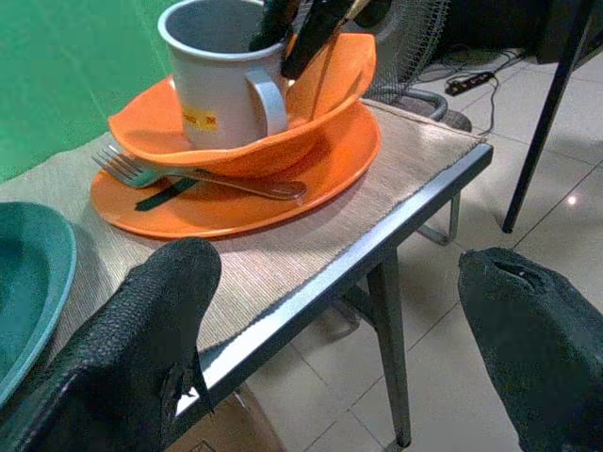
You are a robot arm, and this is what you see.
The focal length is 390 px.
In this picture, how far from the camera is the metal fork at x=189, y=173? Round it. 11 inches
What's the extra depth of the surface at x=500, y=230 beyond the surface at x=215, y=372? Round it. 29 inches
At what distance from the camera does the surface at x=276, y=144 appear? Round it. 8 inches
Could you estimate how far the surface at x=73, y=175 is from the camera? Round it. 13 inches
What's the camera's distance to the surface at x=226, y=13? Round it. 10 inches
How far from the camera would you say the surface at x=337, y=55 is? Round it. 11 inches
